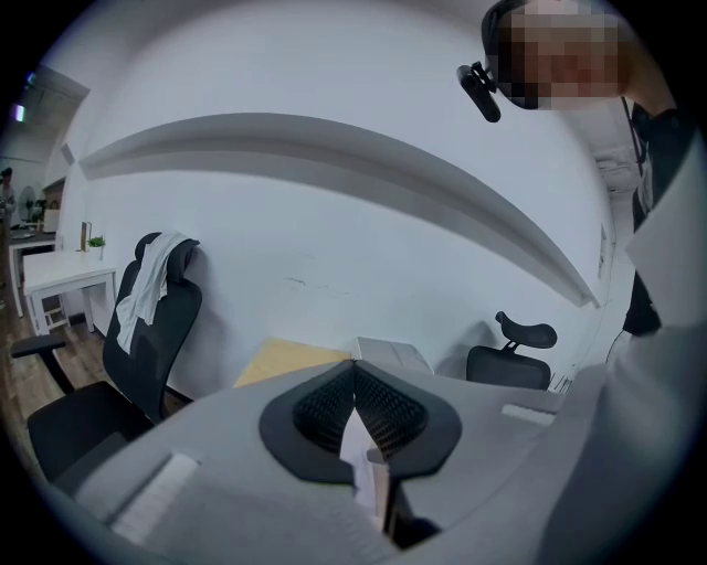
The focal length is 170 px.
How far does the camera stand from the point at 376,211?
0.590m

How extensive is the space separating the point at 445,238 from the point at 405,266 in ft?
0.705

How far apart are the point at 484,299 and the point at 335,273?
744mm

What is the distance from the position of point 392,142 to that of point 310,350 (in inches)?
31.36

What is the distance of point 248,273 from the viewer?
0.584m

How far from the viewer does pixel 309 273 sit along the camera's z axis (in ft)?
1.997

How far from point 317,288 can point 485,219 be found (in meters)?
0.822

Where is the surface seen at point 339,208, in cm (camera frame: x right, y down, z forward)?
(-5.6, -26.7, 57.7)

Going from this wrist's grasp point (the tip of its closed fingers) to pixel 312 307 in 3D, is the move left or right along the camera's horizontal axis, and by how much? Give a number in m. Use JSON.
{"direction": "left", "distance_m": 0.175}

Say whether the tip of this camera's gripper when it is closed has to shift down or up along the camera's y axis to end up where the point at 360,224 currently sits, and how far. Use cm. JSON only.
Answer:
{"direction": "up", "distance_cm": 26.2}

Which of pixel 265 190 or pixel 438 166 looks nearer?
pixel 438 166

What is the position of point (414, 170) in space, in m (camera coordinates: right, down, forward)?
(0.225, -0.417, 0.540)

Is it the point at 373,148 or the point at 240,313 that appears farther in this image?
the point at 240,313

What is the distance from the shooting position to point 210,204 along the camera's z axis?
519mm

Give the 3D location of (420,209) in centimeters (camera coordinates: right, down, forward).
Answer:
(25.8, -28.5, 60.4)

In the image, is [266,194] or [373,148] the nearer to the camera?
[373,148]

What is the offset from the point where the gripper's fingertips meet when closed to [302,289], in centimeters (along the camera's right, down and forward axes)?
(-20.9, -2.0, 50.7)

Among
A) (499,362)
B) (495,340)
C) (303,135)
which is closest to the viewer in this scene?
(303,135)

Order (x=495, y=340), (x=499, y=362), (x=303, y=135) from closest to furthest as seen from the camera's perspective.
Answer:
(x=303, y=135)
(x=499, y=362)
(x=495, y=340)

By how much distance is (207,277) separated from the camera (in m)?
0.566

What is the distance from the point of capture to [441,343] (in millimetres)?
727

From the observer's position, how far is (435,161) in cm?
44.7

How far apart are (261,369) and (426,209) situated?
0.835 metres

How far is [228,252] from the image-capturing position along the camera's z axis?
1.843 ft

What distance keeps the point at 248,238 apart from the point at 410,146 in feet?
2.124

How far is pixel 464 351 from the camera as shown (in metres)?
0.758

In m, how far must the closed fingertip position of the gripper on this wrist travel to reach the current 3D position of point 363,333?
0.588
